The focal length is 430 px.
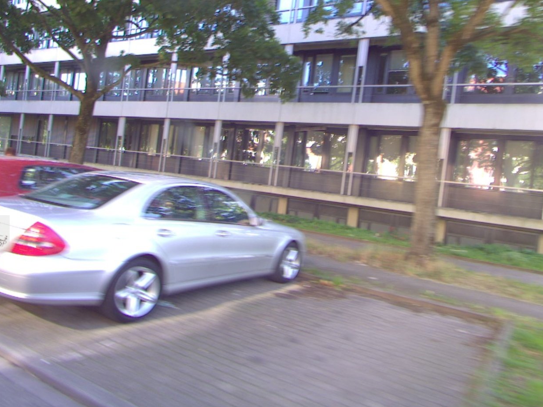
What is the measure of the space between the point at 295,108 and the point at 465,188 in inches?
316

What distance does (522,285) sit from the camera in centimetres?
767

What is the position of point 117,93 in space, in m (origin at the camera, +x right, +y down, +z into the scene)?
(-10.65, -7.34, 30.73)

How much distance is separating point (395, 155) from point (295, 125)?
512 centimetres

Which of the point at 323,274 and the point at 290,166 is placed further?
the point at 290,166

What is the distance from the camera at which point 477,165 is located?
663 inches

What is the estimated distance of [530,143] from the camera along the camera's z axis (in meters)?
15.9

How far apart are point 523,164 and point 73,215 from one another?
54.1 ft

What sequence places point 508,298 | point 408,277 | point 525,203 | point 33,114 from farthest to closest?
point 33,114, point 525,203, point 408,277, point 508,298

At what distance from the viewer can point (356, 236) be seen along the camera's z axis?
1304cm

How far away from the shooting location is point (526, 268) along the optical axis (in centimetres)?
1030

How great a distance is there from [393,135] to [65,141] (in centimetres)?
2368

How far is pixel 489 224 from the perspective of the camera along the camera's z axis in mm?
16007

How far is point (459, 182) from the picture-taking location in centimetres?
1568

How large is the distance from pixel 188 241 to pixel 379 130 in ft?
50.2

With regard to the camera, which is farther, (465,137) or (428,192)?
(465,137)

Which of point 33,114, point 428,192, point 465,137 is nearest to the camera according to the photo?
point 428,192

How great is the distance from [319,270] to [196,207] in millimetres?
2957

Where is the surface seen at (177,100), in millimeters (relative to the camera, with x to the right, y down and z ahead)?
(-5456, -5797, 25659)

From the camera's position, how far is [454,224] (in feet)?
55.2

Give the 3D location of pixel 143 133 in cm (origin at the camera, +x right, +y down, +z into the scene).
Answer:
(-795, -425, 2759)

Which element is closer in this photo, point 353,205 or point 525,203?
point 525,203

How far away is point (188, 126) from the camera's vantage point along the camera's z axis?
25377 millimetres
